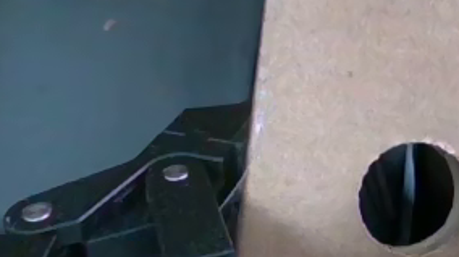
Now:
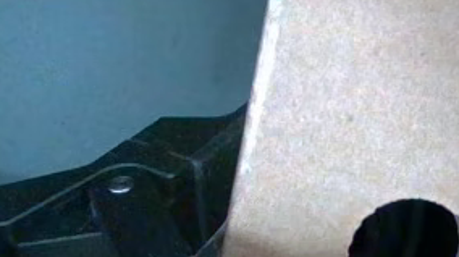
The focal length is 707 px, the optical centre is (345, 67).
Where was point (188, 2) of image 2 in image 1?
[157, 91]
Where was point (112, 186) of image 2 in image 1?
on the gripper
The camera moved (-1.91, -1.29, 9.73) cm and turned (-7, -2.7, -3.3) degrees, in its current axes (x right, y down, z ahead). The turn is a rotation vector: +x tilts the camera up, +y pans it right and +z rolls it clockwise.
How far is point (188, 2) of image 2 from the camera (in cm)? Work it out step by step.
Match in image 1: (157, 91)
Lens distortion: small
Without the rotation = (157, 91) rotated by (7, 2.7, 3.3) degrees = (193, -5)
Disparity in y = -5 - 2 = -7 px, too small to triangulate
Depth by eye ≈ 25.1 cm
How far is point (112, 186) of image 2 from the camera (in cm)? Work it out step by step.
Match in image 1: it moves with the camera, so can't triangulate
Depth by eye ≈ 11.0 cm
